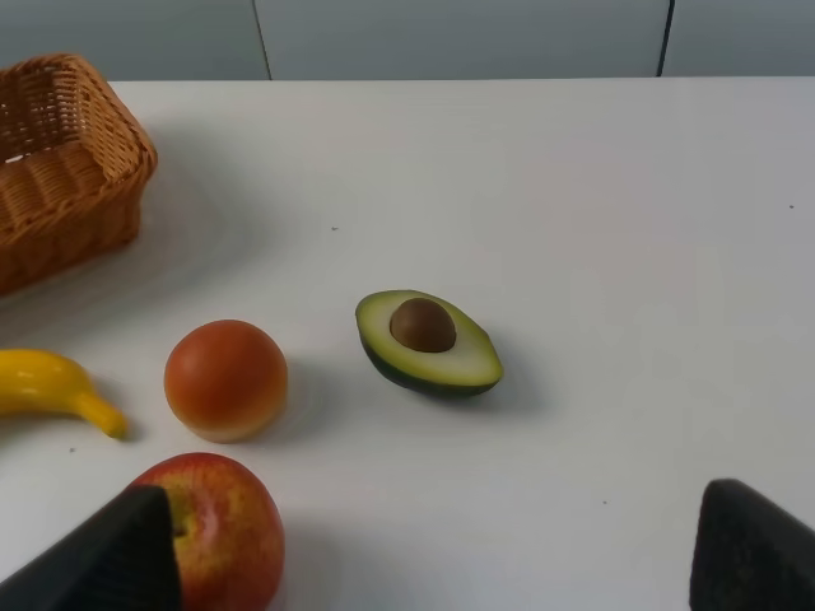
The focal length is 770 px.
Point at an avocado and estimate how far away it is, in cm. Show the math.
Location: (423, 343)
Edges: (356, 321), (502, 369)
Span in pixels = √((502 - 356)² + (369 - 321)²) = 154 px
True span ≈ 8.6 cm
Distance from the camera = focal length × true span / span in pixels = 770 × 8.6 / 154 = 43.0 cm
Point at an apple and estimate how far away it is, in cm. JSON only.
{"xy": [231, 547], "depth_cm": 31.8}
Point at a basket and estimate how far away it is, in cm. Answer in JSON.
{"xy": [78, 158], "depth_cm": 61.2}
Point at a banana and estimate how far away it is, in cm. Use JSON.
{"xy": [41, 381], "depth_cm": 44.1}
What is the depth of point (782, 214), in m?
0.547
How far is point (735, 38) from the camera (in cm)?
70.4
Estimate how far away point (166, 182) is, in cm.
59.9
